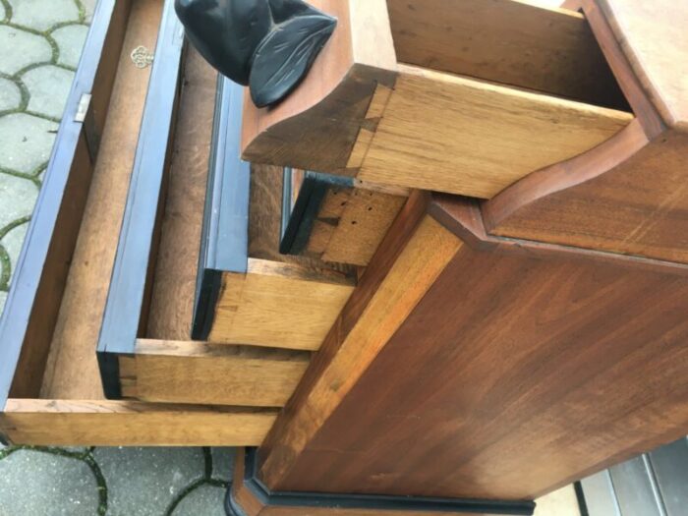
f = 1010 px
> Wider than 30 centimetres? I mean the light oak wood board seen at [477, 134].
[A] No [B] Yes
[A] No
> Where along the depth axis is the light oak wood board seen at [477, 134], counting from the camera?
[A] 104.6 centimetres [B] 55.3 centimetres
[A] 104.6 centimetres
